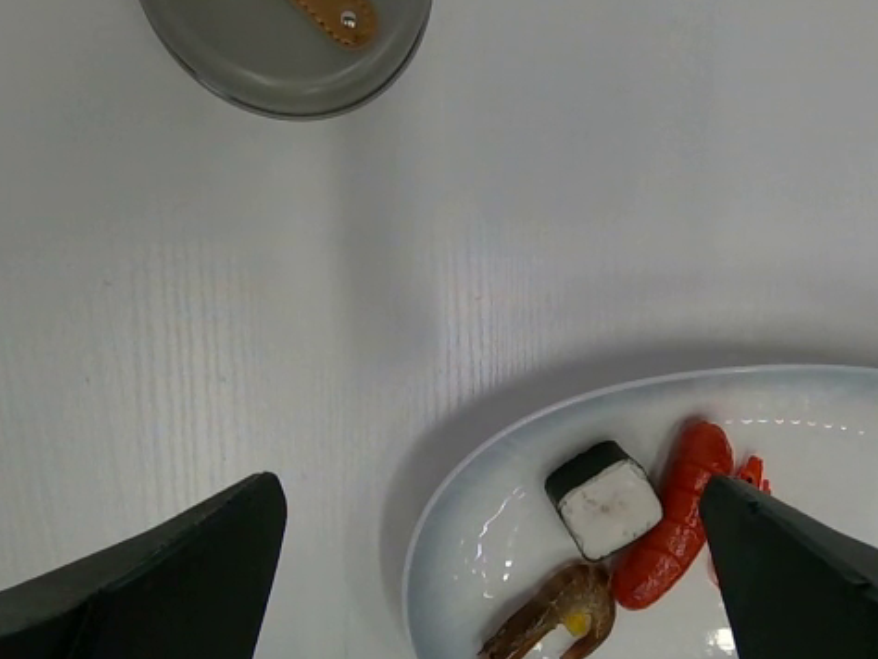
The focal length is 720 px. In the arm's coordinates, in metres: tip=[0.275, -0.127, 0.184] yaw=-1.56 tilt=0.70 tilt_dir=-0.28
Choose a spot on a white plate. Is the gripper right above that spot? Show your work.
White plate: at (877, 450)
Going straight down, the gripper lands at: (409, 367)
Offset right in the picture: about 0.237 m
Offset up in the picture: about -0.048 m
Picture right, in the arm's axes = (cos(yaw), sin(yaw)) = (cos(-1.56), sin(-1.56)) = (0.011, -1.000)
Picture up, in the arm's axes = (-sin(yaw), cos(yaw)) = (1.000, 0.011)
Move = offset right * picture right + offset up * picture up = 0.237 * (0.011, -1.000) + (-0.048) * (1.000, 0.011) = (-0.045, -0.238) m
New position = tip + move = (0.275, -0.127) + (-0.045, -0.238) = (0.230, -0.365) m
Length of the move = sqrt((-0.045)^2 + (-0.238)^2) = 0.242 m
Lined up (within 0.02 m)? 0.242 >= 0.02, so no
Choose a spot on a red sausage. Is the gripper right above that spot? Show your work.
Red sausage: at (658, 559)
Going straight down, the gripper lands at: (409, 367)
Offset right in the picture: about 0.109 m
Offset up in the picture: about -0.087 m
Picture right, in the arm's axes = (cos(yaw), sin(yaw)) = (cos(-1.56), sin(-1.56)) = (0.011, -1.000)
Picture up, in the arm's axes = (-sin(yaw), cos(yaw)) = (1.000, 0.011)
Move = offset right * picture right + offset up * picture up = 0.109 * (0.011, -1.000) + (-0.087) * (1.000, 0.011) = (-0.086, -0.110) m
New position = tip + move = (0.275, -0.127) + (-0.086, -0.110) = (0.189, -0.237) m
Length of the move = sqrt((-0.086)^2 + (-0.110)^2) = 0.140 m
Lined up (within 0.02 m)? 0.140 >= 0.02, so no
